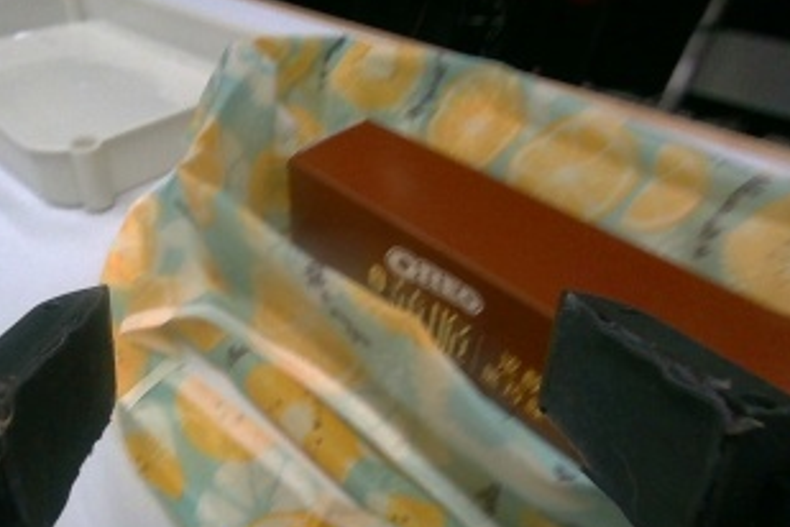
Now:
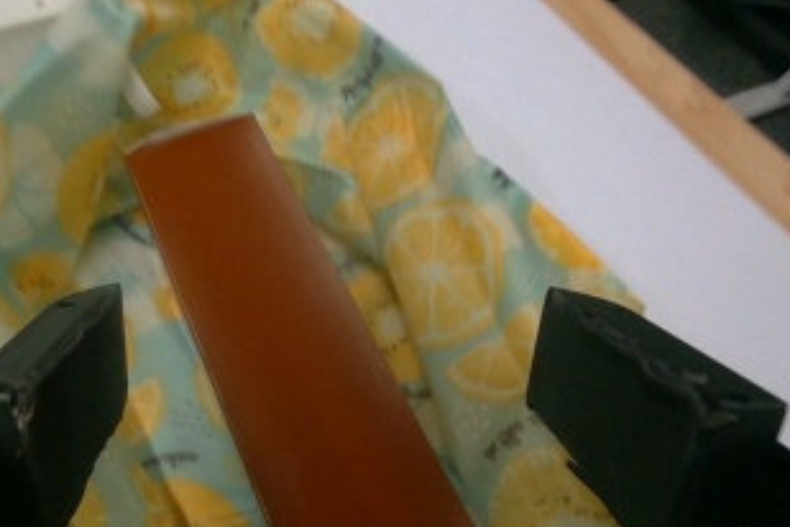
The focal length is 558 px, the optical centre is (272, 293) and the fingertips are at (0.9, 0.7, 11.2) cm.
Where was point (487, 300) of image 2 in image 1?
[624, 165]
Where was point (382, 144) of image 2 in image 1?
[466, 126]
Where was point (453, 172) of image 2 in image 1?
[544, 108]
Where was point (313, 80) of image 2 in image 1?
[383, 112]
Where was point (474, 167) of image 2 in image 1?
[559, 96]
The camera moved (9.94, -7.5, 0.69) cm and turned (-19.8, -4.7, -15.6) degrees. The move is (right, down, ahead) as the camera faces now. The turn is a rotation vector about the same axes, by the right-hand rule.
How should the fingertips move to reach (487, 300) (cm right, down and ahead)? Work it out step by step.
Match in image 1: (624, 165)
Lens distortion: small
Without the rotation = (624, 165) rotated by (19.8, 4.7, 15.6) degrees = (797, 56)
Disparity in x = 797 − 487 = 310 px
Pixels from centre = 797 − 272 = 525 px
Depth = (focal length × move right − pixels from centre × move ahead) / disparity = (558 × 9.94 − 525 × 0.69) / 310 = (5546.52 − 362.25) / 310 = 5184.27 / 310 = 16.7 cm
Right of the camera = (x − centre x) × depth / focal length = (487 − 272) × 16.7 / 558 = 6.4 cm
Down from the camera = (y − centre y) × depth / focal length = (300 − 293) × 16.7 / 558 = 0.2 cm
Offset = (right, down, depth) − fingertips = (6.4, 0.2, 16.7) − (0.9, 0.7, 11.2) = (5.5, -0.5, 5.5) cm
Would closing now pinch that exact spot? no
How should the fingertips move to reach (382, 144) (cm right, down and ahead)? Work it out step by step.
Match in image 1: (466, 126)
Lens distortion: small
Without the rotation = (466, 126) rotated by (19.8, 4.7, 15.6) degrees = (634, -44)
Disparity in x = 634 − 382 = 252 px
Pixels from centre = 634 − 272 = 362 px
Depth = (focal length × move right − pixels from centre × move ahead) / disparity = (558 × 9.94 − 362 × 0.69) / 252 = (5546.52 − 249.78) / 252 = 5296.74 / 252 = 21.0 cm
Right of the camera = (x − centre x) × depth / focal length = (382 − 272) × 21.0 / 558 = 4.1 cm
Down from the camera = (y − centre y) × depth / focal length = (144 − 293) × 21.0 / 558 = -5.6 cm
Offset = (right, down, depth) − fingertips = (4.1, -5.6, 21.0) − (0.9, 0.7, 11.2) = (3.2, -6.3, 9.8) cm
Would closing now pinch that exact spot? no
